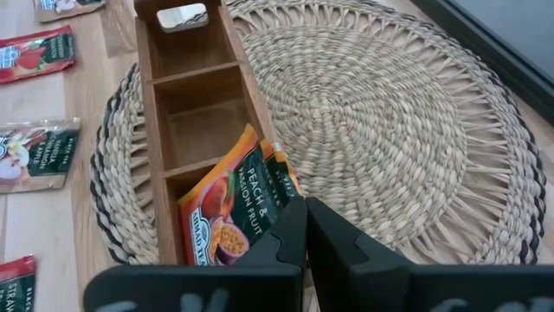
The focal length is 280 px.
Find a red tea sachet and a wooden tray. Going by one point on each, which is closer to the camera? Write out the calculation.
Red tea sachet: at (37, 55), depth ≈ 28.3 cm
Wooden tray: at (202, 99), depth ≈ 22.7 cm
Compare the depths: 22.7 < 28.3
Closer to the camera: wooden tray
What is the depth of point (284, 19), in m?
0.318
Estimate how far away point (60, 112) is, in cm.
25.2
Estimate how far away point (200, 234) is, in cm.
14.4
